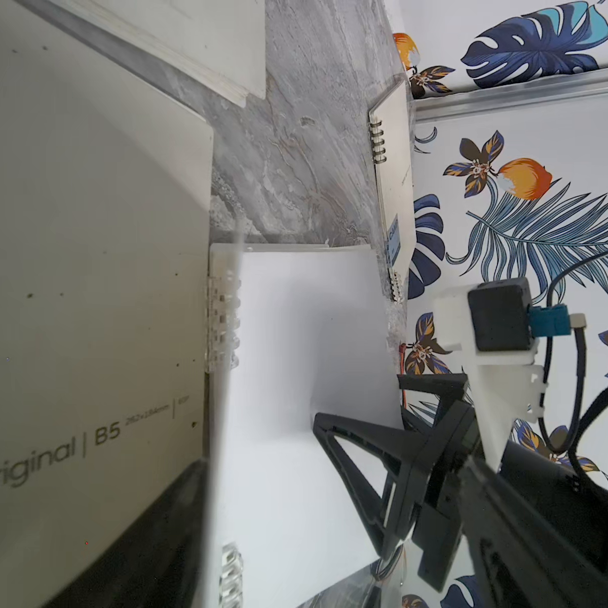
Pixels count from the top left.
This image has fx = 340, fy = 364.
(1) If the end effector should aim straight at the cover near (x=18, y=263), what in-plane move is needed? Roughly is fine.
Solution: Left: 4 inches, up: 2 inches
(2) Is the cover still farther away than 2.6 inches along the line the tool tip is pointing?
Solution: No
